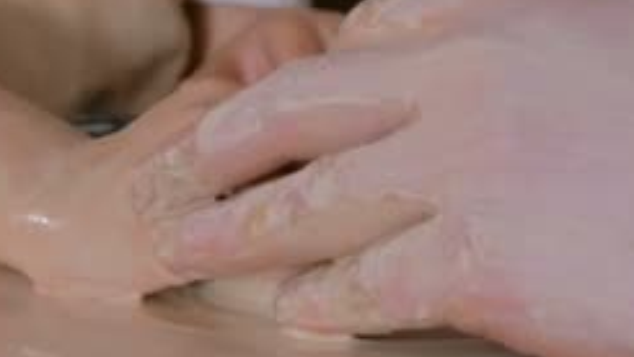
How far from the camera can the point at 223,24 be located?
135cm

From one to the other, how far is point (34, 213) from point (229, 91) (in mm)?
104

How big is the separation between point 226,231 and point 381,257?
70 millimetres

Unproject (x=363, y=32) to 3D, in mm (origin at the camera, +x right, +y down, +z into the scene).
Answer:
(18, -56, 619)

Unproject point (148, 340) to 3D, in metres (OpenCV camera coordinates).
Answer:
(-0.06, 0.06, 0.63)

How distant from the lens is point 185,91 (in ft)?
2.39

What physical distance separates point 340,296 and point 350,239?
0.02 metres

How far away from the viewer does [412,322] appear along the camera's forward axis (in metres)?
0.59

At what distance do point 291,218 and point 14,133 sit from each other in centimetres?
17

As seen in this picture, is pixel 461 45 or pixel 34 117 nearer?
pixel 461 45

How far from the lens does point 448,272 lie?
568 millimetres

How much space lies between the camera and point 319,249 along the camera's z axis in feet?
2.02

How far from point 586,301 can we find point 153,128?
219 millimetres

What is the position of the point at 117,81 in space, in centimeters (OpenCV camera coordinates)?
(-15, -7, 126)

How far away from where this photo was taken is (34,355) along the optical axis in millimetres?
596

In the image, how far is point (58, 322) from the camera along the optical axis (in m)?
0.65

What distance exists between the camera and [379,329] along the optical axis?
605 mm

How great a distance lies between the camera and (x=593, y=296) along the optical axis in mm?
547

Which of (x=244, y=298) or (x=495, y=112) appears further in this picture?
(x=244, y=298)

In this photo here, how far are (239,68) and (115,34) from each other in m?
0.29

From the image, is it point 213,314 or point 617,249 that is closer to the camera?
point 617,249
